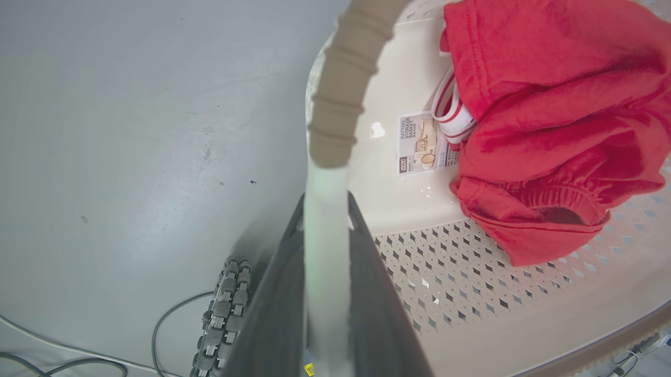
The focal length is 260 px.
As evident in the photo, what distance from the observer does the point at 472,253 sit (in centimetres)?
25.9

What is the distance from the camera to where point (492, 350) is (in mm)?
192

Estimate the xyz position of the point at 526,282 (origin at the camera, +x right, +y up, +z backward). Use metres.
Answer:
(0.179, -0.095, -0.234)

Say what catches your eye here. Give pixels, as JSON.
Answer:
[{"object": "white side handle", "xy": [326, 235]}]

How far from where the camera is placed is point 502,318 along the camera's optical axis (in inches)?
8.42

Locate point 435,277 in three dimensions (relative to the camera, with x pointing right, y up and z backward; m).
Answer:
(0.096, -0.092, -0.243)

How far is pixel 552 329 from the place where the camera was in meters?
0.20

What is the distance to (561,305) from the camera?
0.21 metres

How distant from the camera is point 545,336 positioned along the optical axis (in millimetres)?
194

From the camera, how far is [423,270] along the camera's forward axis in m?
0.25

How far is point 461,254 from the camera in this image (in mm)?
257
